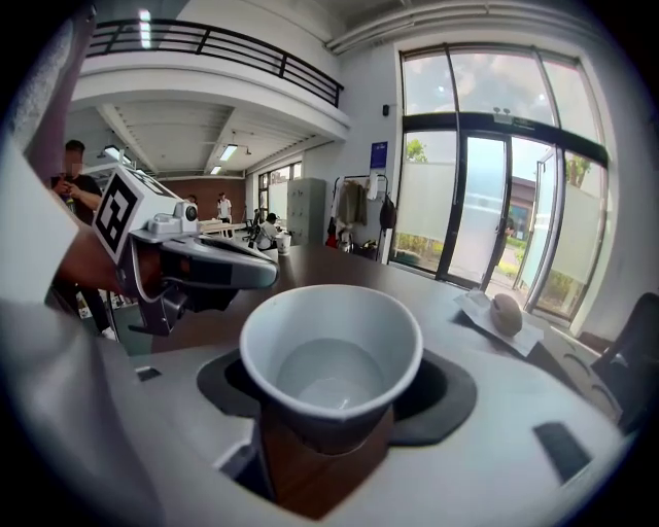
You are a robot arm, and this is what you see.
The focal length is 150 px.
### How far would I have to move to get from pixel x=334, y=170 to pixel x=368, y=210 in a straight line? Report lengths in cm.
About 121.1cm.

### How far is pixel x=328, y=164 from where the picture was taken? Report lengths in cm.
Around 301.6cm.

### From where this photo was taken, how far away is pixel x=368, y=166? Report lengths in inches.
96.3in, roughly.

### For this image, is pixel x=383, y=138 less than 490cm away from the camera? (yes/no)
yes

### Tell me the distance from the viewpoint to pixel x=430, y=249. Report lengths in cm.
234.9cm.

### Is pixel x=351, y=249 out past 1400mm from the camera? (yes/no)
yes

